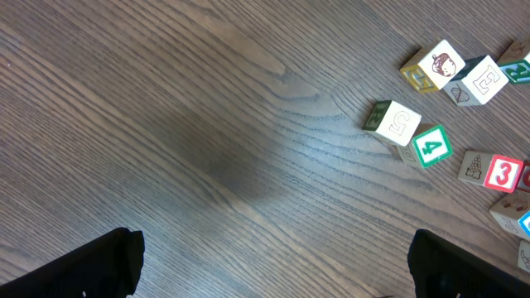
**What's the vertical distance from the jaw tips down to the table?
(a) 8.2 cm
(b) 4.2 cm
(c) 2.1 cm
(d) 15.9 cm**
(d) 15.9 cm

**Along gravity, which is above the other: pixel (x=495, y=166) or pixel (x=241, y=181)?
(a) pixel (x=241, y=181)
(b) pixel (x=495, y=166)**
(b) pixel (x=495, y=166)

